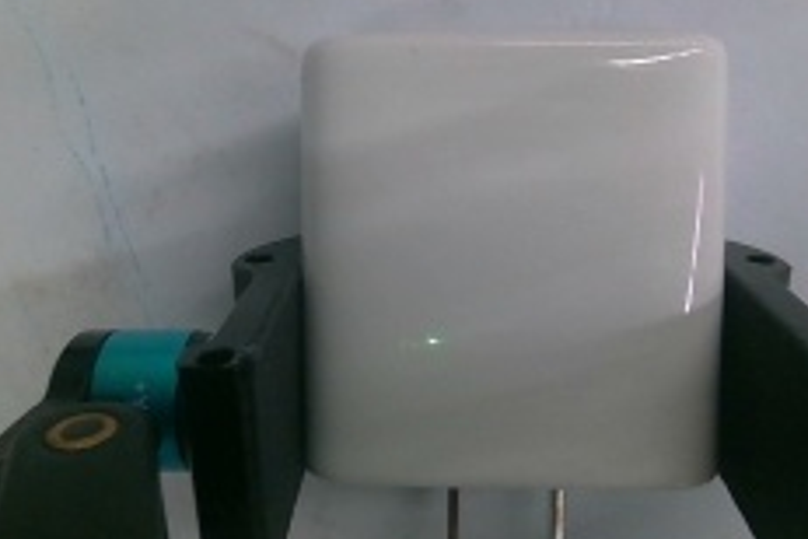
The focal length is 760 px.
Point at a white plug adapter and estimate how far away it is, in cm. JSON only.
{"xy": [512, 155], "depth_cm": 7.7}
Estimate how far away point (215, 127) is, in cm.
10.8
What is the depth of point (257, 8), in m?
0.107
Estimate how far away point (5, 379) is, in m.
0.112
